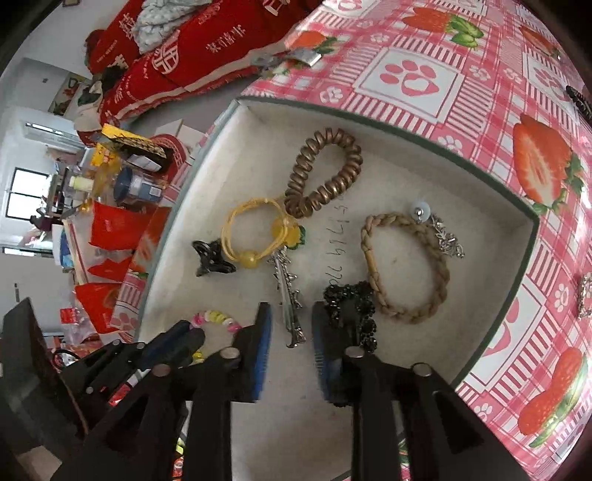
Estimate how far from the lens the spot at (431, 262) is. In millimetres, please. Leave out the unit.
106
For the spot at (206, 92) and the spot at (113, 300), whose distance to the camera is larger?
spot at (206, 92)
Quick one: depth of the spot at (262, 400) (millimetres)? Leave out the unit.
145
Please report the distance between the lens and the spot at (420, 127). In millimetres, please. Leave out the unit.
115
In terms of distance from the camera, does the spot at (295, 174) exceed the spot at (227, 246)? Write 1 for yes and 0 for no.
0
